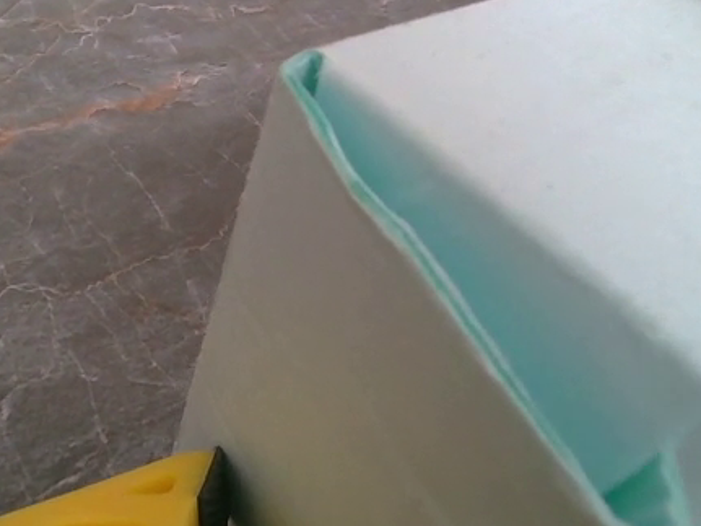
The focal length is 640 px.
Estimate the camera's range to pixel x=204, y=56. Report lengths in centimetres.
About 20.7 cm from the camera.
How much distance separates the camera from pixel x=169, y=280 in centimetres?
Roughly 15.4 cm from the viewpoint.
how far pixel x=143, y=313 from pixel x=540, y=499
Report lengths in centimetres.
They're about 11.9 cm apart.
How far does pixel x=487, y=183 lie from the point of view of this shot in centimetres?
Roughly 4.7 cm.
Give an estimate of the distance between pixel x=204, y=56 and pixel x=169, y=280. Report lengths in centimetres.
I'd say 9.0 cm.
